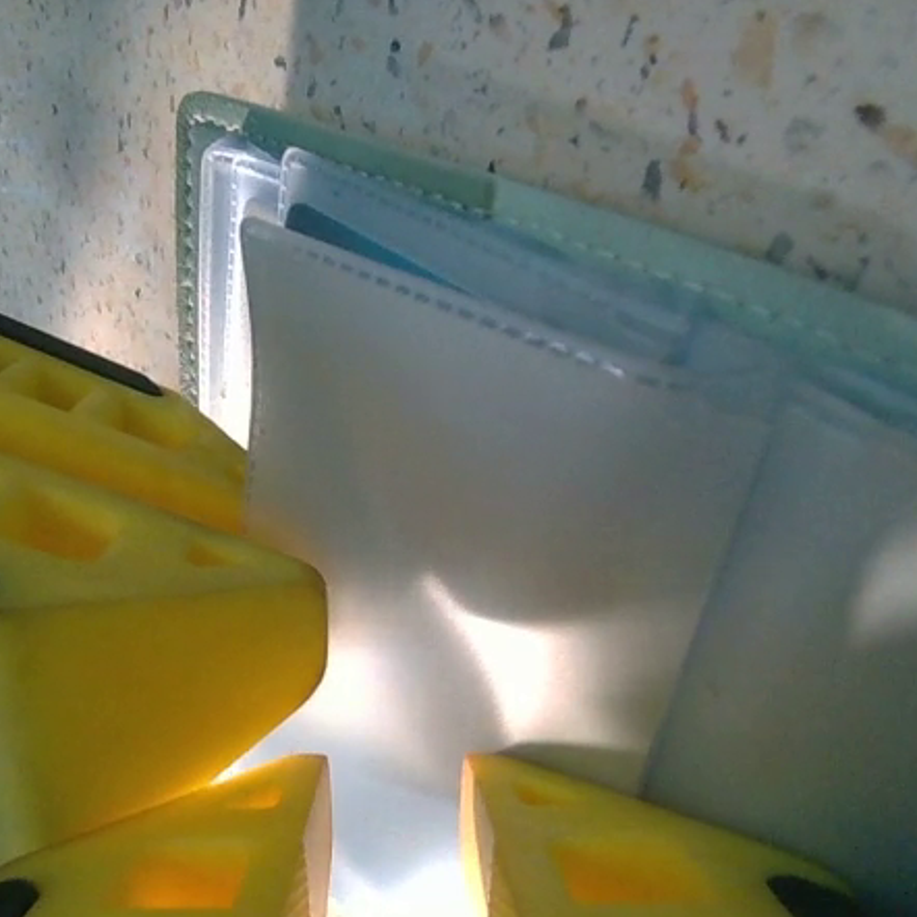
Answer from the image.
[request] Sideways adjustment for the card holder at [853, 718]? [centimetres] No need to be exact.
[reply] Right: 3 centimetres.
